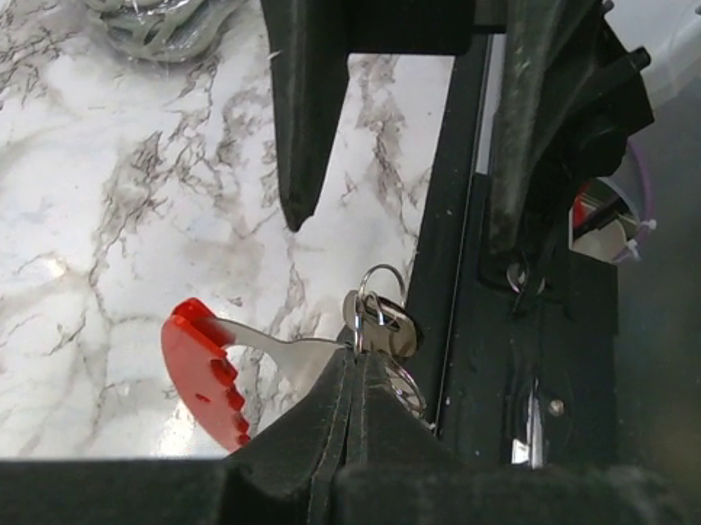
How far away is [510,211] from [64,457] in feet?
0.929

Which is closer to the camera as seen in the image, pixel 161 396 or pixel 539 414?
pixel 161 396

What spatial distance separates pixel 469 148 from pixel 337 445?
1.453ft

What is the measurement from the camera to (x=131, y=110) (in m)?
0.441

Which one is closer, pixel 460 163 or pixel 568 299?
pixel 568 299

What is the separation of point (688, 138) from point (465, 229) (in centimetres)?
29.3

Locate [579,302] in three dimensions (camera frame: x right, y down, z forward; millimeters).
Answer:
(174, 30, 420)

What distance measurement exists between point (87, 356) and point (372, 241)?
0.657 ft

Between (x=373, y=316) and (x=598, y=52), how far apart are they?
284mm

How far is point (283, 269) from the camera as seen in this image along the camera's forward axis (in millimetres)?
390

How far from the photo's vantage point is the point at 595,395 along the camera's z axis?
380 mm

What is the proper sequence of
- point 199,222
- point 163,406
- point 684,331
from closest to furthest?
point 163,406
point 199,222
point 684,331

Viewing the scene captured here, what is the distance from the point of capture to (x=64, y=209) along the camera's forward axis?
384mm

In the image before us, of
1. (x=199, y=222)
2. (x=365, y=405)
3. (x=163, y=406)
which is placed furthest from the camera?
(x=199, y=222)

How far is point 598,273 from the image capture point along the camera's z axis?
439 millimetres

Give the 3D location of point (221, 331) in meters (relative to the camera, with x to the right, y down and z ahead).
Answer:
(-0.040, 0.022, 0.179)

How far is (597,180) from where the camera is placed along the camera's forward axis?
499 mm

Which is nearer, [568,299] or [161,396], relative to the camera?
[161,396]

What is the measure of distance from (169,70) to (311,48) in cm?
37.8

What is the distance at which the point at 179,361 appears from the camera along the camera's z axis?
0.192m

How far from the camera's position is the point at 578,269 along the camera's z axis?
1.433ft

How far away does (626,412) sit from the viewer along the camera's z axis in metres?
0.377

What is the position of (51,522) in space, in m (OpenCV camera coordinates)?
(-0.017, 0.015, 0.032)
